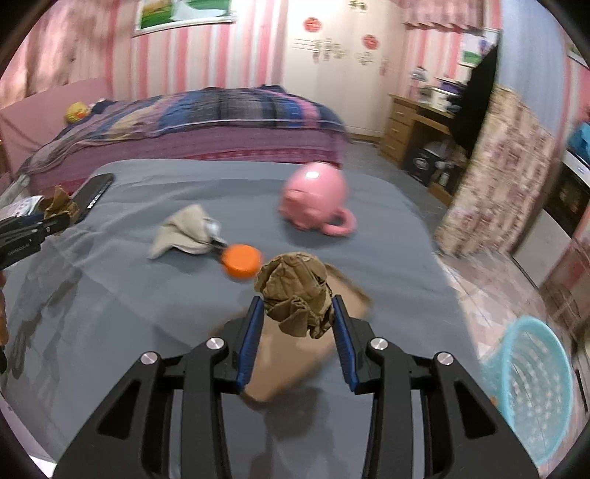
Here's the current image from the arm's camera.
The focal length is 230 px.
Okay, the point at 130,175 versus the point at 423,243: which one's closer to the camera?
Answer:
The point at 423,243
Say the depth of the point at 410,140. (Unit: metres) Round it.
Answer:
About 1.88 m
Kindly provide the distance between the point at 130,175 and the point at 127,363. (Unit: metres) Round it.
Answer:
About 0.39 m
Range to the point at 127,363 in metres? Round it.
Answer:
About 0.14 m
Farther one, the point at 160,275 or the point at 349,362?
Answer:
The point at 160,275
